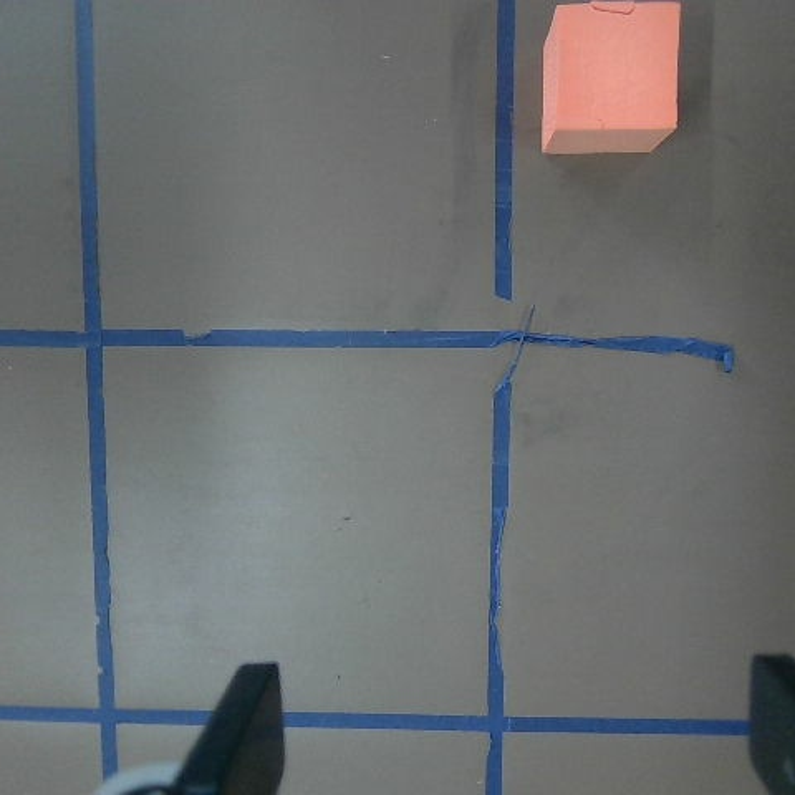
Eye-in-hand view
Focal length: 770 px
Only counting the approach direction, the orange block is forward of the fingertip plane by 9.3in.
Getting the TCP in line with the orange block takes 2.4in right and 8.0in up.
